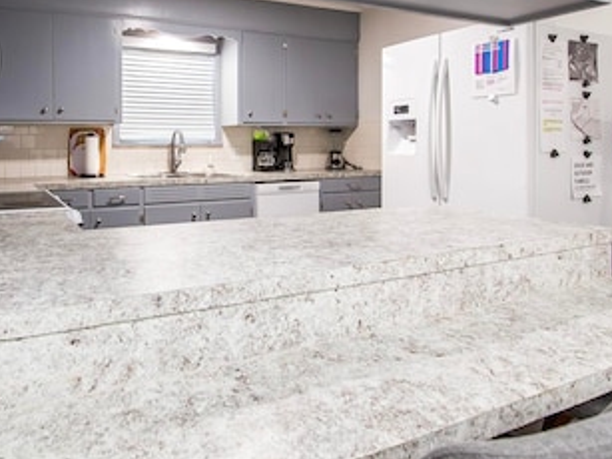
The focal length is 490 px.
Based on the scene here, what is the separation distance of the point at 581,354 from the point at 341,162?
3.76 m

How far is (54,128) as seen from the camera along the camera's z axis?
3.30 m

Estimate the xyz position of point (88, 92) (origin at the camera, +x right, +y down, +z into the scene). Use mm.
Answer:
(-1572, -981, 3156)

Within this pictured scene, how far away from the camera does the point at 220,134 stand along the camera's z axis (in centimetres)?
413

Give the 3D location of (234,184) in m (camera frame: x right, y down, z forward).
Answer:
(-0.55, -0.34, 3.52)

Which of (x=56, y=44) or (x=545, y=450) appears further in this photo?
(x=56, y=44)

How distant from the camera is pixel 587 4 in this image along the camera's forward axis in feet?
5.58

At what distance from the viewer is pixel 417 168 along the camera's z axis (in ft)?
10.9

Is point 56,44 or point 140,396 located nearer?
point 140,396

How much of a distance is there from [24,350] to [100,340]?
0.11m

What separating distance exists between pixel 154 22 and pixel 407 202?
224 cm

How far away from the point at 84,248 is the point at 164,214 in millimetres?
2237

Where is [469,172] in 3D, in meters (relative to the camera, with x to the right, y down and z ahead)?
(0.87, -0.36, 3.05)

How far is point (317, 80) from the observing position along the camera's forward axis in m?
4.35

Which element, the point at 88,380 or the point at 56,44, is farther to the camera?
the point at 56,44

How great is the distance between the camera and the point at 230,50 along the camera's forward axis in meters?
3.90

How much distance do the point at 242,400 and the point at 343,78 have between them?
4.10m

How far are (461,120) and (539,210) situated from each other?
614 mm

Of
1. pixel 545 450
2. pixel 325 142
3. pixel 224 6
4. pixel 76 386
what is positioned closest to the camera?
pixel 545 450

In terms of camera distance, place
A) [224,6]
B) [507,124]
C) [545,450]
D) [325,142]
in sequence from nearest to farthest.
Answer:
[545,450], [507,124], [224,6], [325,142]

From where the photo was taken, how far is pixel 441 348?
3.46 feet

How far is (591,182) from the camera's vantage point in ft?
10.4

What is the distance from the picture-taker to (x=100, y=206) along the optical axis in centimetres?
300
